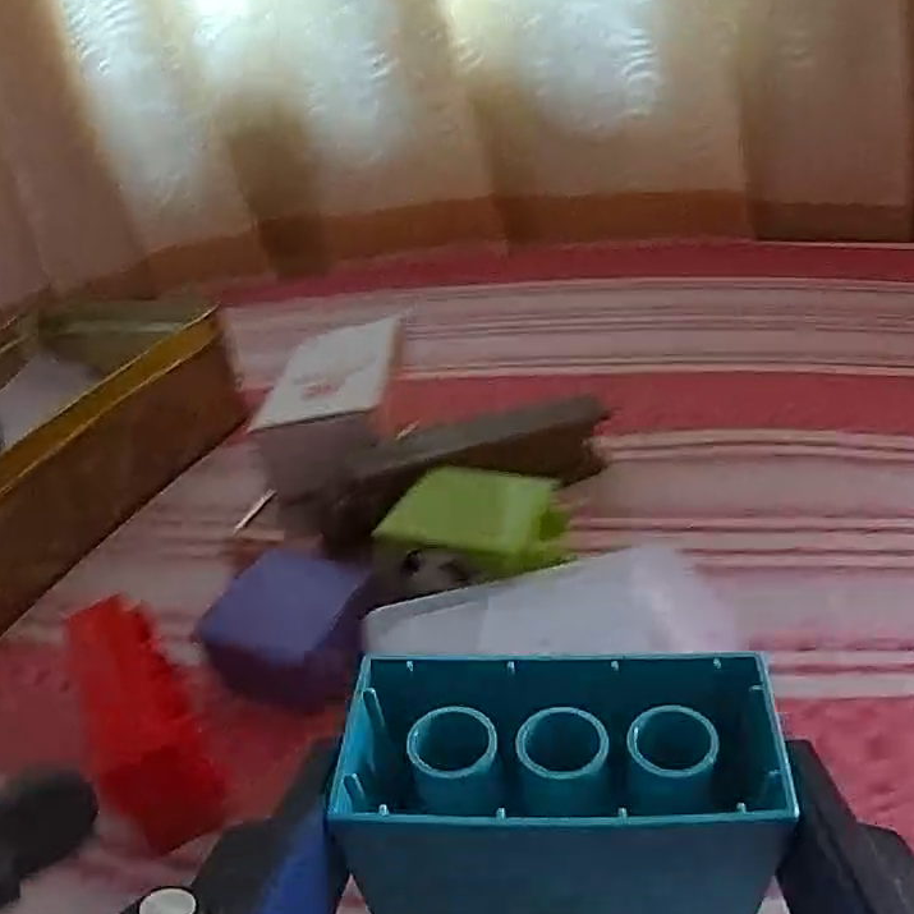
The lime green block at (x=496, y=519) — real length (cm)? The estimated length of the lime green block at (x=496, y=519) is 4.5 cm.
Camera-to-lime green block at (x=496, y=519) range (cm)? The camera sees the lime green block at (x=496, y=519) at a depth of 19.7 cm.
